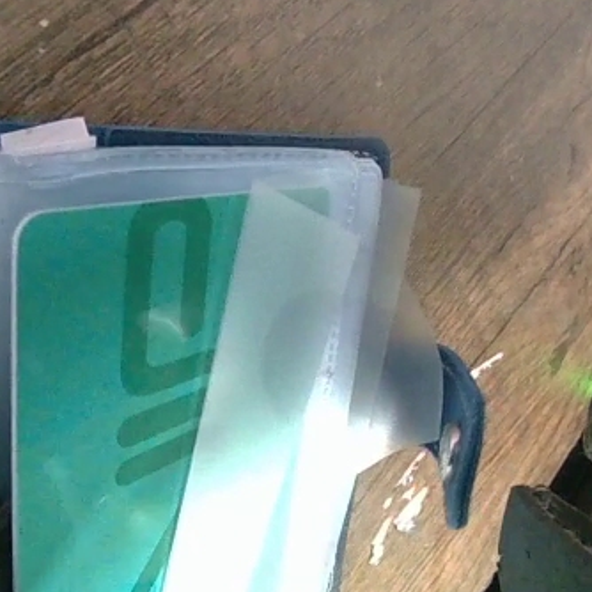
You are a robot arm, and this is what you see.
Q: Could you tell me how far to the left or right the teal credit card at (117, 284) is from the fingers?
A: Left 1.7 cm
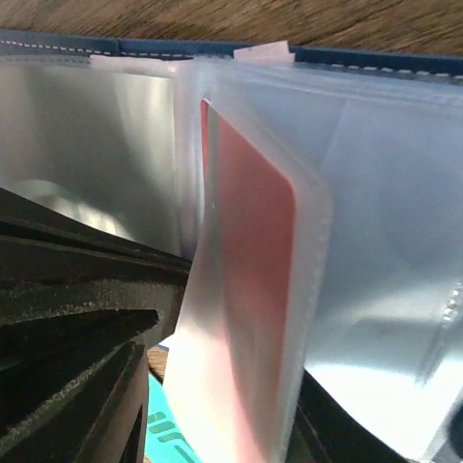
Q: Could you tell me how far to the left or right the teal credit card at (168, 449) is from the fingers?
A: Left 1.4 cm
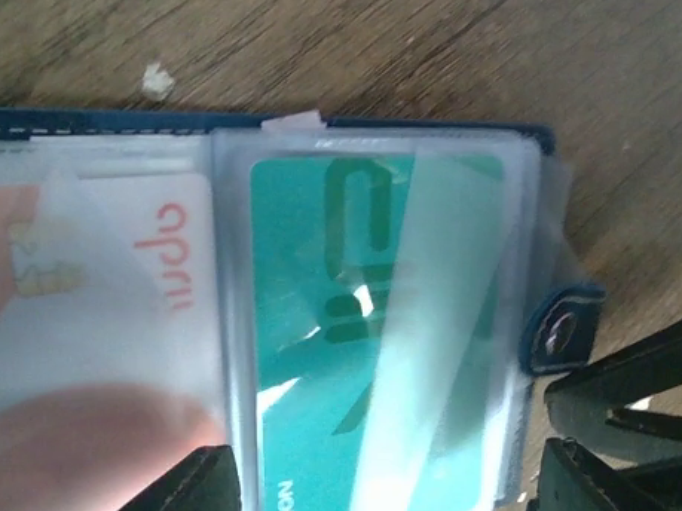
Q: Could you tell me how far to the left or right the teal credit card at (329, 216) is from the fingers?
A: Left 1.1 cm
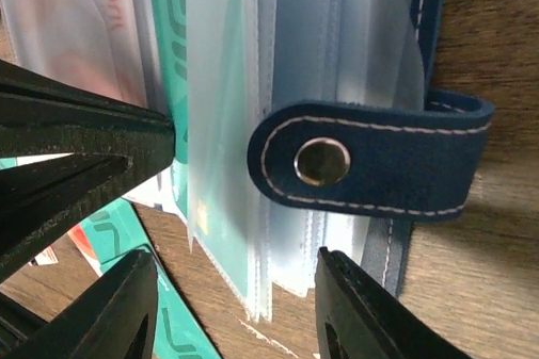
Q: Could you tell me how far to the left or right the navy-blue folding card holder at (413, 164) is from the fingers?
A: Right 3.0 cm
